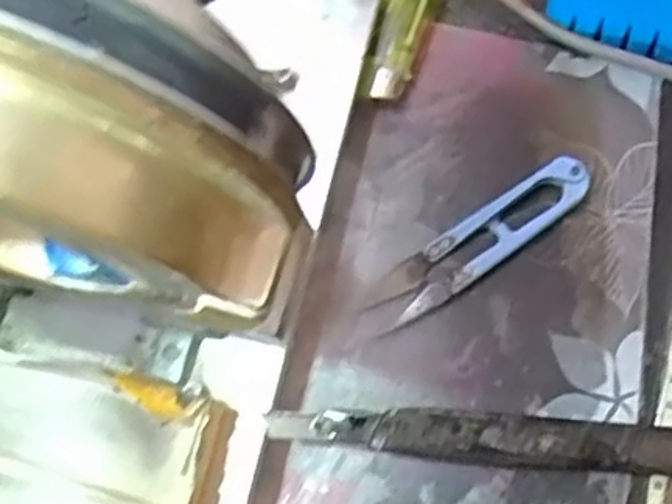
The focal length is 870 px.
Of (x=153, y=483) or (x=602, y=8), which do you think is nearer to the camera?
(x=153, y=483)

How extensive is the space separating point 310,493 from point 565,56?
0.204 m

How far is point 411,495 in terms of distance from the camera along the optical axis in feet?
1.031

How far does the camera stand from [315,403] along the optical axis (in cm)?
32.9

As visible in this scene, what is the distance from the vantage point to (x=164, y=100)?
16.0 cm

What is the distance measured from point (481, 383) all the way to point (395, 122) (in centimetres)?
11.4

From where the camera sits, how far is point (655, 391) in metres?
0.315

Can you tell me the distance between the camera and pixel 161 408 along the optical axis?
0.286 metres

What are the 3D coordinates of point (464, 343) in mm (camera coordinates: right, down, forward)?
(49, 35, 329)

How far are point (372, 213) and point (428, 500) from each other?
11.3cm

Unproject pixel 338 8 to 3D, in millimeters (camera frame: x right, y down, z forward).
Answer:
(2, -96, 352)

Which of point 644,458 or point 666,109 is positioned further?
point 666,109

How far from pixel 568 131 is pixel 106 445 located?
8.39 inches

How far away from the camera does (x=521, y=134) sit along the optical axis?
0.350 metres

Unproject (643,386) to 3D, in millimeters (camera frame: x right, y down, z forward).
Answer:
(116, 51, 314)

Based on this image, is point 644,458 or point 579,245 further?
point 579,245

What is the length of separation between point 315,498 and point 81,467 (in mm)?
81

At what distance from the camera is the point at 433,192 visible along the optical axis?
1.138ft

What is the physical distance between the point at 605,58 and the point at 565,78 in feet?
0.062

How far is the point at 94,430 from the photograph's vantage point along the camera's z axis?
1.034 feet

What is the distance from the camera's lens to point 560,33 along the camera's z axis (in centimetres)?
34.6
